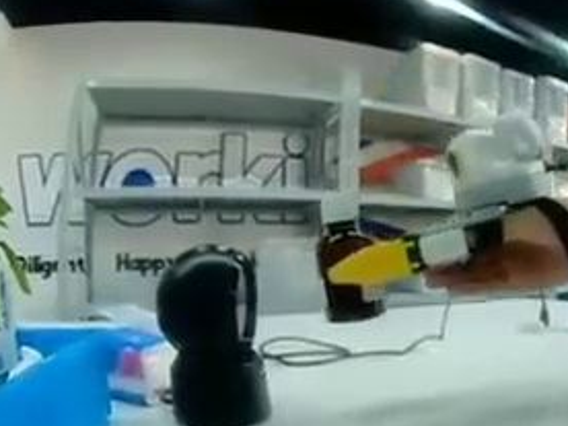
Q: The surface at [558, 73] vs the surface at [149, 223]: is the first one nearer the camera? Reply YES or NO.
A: NO
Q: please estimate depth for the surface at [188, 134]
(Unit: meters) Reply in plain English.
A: The z-distance from the camera to the surface at [188, 134] is 2.76 m.
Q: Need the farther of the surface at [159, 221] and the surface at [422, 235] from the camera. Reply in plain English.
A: Comparing the surface at [422, 235] and the surface at [159, 221], the more distant object is the surface at [159, 221].
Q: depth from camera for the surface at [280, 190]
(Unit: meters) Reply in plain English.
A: From the viewpoint of this photo, the surface at [280, 190] is 2.30 m away.
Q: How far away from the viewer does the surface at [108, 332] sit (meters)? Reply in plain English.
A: The depth of the surface at [108, 332] is 0.33 m.
